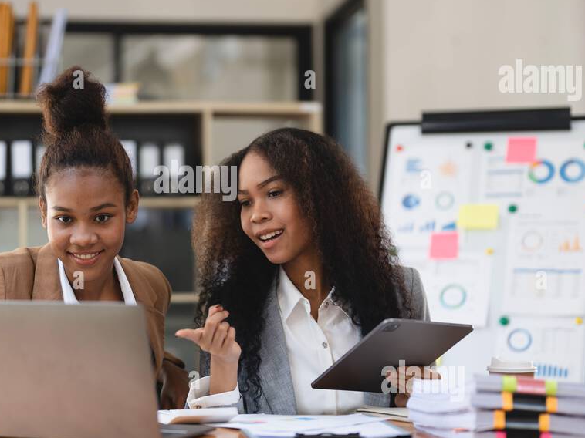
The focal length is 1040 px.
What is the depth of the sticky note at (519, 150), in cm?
326.8
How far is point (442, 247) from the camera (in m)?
3.314
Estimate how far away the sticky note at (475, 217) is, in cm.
328.7
